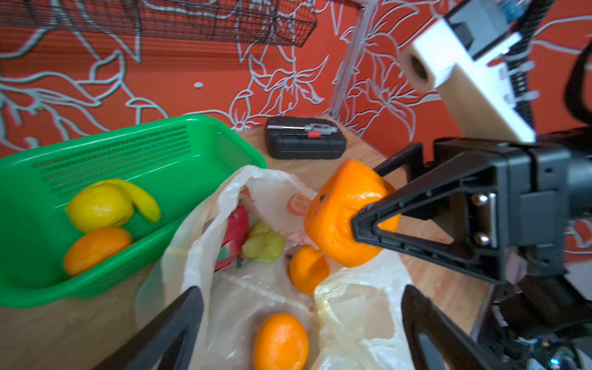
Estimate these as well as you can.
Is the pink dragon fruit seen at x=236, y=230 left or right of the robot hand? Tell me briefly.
From what I can see, left.
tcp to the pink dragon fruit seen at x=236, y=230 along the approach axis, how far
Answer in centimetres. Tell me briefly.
Something like 20.7cm.
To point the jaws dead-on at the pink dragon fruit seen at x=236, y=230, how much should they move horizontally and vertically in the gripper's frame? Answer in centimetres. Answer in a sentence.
Move 10.1cm to the left and 13.6cm down.
